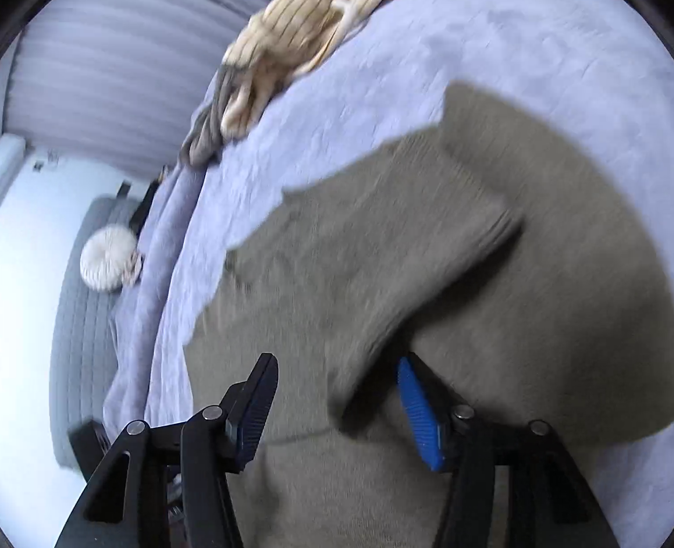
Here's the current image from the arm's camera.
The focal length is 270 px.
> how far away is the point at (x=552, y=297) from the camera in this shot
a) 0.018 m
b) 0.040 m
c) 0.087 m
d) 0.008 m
c
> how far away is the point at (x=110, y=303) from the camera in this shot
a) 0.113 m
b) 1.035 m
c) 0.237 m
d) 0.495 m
b
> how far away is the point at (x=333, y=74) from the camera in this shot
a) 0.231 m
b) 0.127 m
a
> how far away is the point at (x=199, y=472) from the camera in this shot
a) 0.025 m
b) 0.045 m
b
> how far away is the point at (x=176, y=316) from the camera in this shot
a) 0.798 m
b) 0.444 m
b
